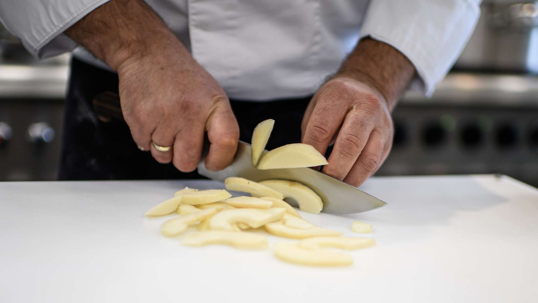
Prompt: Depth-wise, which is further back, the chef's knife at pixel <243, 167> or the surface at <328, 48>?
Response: the surface at <328, 48>

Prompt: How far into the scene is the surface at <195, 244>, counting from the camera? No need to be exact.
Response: about 50 centimeters

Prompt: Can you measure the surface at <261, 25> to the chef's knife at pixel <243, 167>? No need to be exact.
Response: about 20 centimeters

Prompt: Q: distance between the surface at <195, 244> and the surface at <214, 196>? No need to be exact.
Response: about 8 centimeters

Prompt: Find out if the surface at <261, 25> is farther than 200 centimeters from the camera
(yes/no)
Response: no

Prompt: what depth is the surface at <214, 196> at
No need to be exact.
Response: about 58 centimeters

